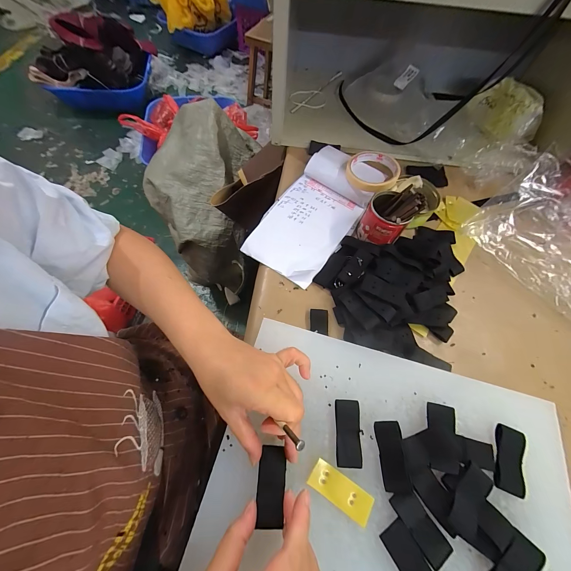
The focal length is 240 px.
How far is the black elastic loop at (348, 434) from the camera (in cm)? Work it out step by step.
Endpoints: (347, 399), (349, 468)
True size ~ 7.2 cm
Apparent size = sqrt((349 - 347)**2 + (468 - 399)**2) = 69 px
Distance from the camera = focal length * true size / apparent size = 240 * 7.2 / 69 = 25.0 cm
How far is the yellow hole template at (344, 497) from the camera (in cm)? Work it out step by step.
Endpoints: (312, 469), (370, 514)
True size ~ 7.1 cm
Apparent size = sqrt((370 - 312)**2 + (514 - 469)**2) = 73 px
Distance from the camera = focal length * true size / apparent size = 240 * 7.1 / 73 = 23.3 cm
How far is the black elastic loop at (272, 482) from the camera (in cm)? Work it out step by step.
Endpoints: (273, 445), (268, 529)
True size ~ 7.9 cm
Apparent size = sqrt((273 - 268)**2 + (529 - 445)**2) = 84 px
Distance from the camera = focal length * true size / apparent size = 240 * 7.9 / 84 = 22.6 cm
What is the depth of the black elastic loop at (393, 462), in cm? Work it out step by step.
Endpoints: (385, 421), (399, 494)
True size ~ 7.6 cm
Apparent size = sqrt((399 - 385)**2 + (494 - 421)**2) = 74 px
Distance from the camera = focal length * true size / apparent size = 240 * 7.6 / 74 = 24.6 cm
